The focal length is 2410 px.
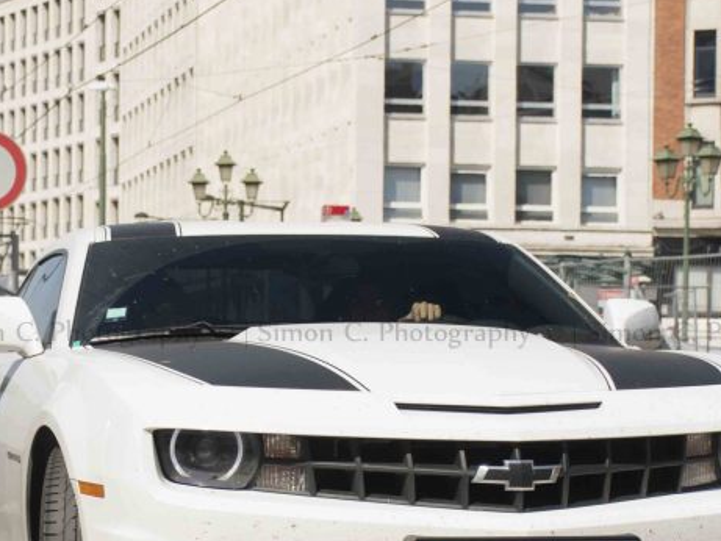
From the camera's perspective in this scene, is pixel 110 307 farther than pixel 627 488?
Yes

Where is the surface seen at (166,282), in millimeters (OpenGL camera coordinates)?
(-597, -36, -7407)

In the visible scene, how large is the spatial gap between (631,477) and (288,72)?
232ft

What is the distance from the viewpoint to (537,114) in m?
71.3

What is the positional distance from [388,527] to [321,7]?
67346 mm

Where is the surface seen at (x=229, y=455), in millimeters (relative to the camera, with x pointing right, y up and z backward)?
(-330, -466, -6048)

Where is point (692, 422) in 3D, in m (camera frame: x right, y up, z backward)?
(0.86, -0.40, -6.29)

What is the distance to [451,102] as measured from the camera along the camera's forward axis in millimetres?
70792

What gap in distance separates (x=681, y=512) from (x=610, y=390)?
1.23 ft

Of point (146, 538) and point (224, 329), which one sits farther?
point (224, 329)

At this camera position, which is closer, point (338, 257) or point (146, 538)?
point (146, 538)

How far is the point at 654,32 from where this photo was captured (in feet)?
233

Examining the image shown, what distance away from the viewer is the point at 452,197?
70723 mm

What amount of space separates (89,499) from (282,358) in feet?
2.18

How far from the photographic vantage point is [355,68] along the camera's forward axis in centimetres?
6987

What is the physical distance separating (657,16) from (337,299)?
64499mm

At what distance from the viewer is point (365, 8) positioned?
69675 millimetres

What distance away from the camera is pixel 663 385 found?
21.1 feet

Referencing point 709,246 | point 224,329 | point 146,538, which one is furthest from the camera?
point 709,246

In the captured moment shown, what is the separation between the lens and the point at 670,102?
7129 cm

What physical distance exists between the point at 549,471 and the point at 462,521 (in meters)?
0.27

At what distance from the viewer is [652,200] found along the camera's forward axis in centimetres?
7100

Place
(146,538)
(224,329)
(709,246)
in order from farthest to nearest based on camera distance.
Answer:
(709,246)
(224,329)
(146,538)
